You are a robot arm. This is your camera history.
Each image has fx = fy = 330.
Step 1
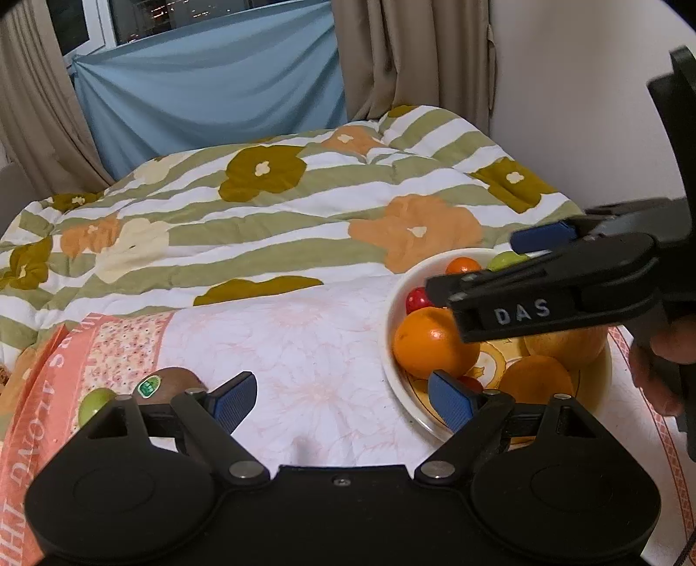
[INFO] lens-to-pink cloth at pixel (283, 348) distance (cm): 27
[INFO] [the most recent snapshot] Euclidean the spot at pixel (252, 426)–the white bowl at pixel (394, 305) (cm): 15
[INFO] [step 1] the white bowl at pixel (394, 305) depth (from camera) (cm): 26
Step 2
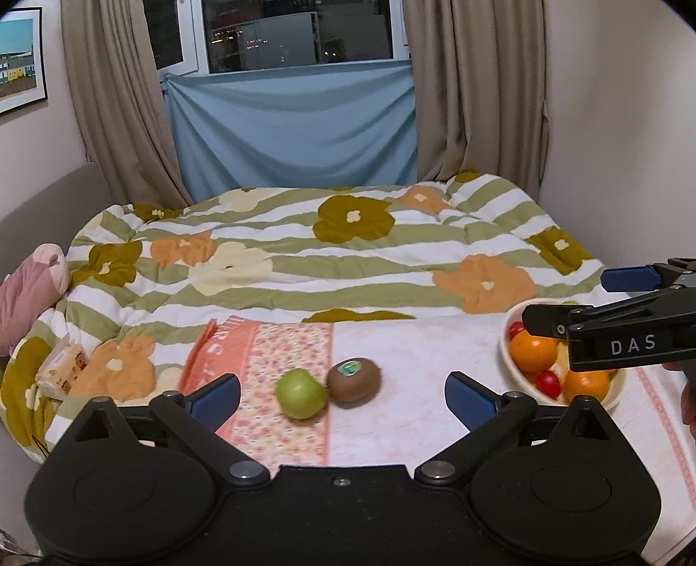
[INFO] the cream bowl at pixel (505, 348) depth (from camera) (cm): 35
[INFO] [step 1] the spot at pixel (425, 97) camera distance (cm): 102
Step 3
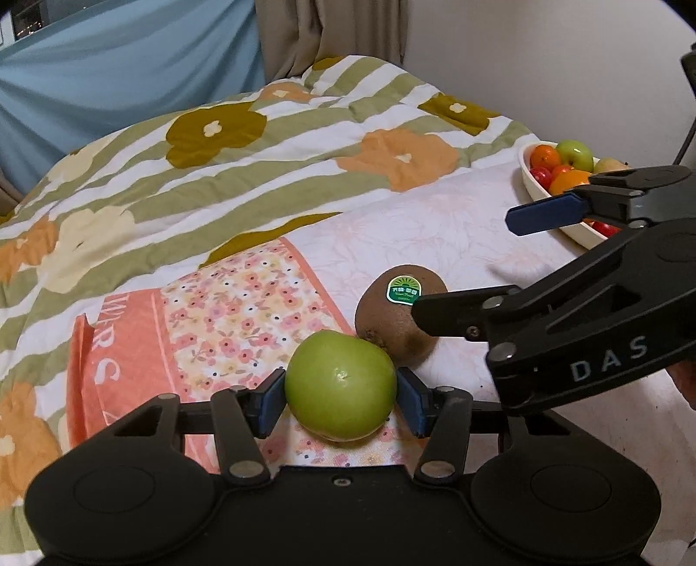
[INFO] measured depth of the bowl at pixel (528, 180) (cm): 26
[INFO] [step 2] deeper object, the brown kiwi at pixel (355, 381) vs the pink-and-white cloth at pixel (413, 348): pink-and-white cloth
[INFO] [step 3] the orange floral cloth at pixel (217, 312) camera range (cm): 20
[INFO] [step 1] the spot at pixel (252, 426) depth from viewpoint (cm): 23
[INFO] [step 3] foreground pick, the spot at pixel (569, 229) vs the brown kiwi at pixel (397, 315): brown kiwi at pixel (397, 315)
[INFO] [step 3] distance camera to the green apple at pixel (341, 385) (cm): 12
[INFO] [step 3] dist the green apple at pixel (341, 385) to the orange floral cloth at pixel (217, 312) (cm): 12
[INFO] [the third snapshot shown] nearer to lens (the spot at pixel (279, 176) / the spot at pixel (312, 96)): spot at pixel (279, 176)
